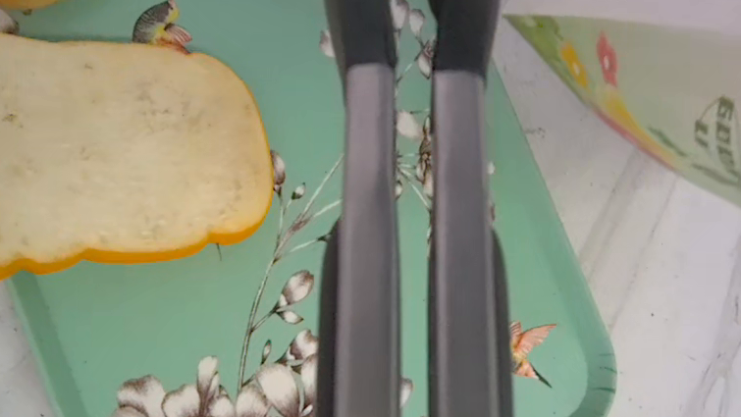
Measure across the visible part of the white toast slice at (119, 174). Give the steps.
Physical size ≈ 10.9 cm
Opposite edges: (104, 42), (129, 263)
Size in the image = √((129 − 104)² + (263 − 42)²) = 222 px
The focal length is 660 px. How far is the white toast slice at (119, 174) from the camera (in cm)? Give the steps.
Depth = focal length × physical size / size in the image = 660 × 10.9 / 222 = 32.4 cm
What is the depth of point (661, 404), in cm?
46.8
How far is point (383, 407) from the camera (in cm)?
7.3
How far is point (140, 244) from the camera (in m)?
0.322
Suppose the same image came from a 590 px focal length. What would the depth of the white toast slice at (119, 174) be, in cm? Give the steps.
Depth = focal length × physical size / size in the image = 590 × 10.9 / 222 = 29.0 cm
